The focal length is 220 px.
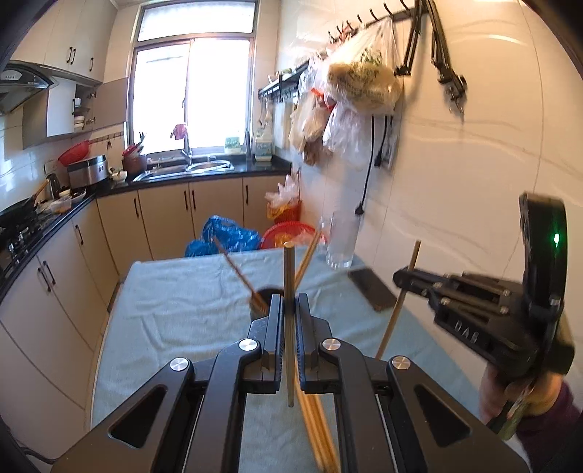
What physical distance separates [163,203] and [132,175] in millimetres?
473

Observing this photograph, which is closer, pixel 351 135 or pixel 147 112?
pixel 351 135

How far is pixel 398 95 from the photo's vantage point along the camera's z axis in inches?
19.90

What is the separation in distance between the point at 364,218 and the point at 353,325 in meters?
0.50

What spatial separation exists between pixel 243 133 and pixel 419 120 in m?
1.64

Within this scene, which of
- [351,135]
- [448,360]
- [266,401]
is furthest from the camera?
[351,135]

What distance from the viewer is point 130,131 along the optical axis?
144.3 centimetres

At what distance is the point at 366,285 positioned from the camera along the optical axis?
1.867 feet

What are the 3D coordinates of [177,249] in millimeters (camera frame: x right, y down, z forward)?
(-822, 51, 1503)

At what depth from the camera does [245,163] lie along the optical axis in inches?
66.55

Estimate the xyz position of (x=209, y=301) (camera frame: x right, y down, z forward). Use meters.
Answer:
(-0.188, 0.137, 0.489)

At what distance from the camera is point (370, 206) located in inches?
31.52

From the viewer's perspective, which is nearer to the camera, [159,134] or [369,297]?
[369,297]

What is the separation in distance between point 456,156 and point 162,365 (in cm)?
79.7

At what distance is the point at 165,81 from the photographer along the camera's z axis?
1.38 m

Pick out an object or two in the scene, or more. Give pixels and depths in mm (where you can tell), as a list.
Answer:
- upright wooden chopstick [289, 277]
- dark cup [264, 293]: 393 mm

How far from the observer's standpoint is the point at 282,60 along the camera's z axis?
1.41 meters

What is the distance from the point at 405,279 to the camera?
183 mm
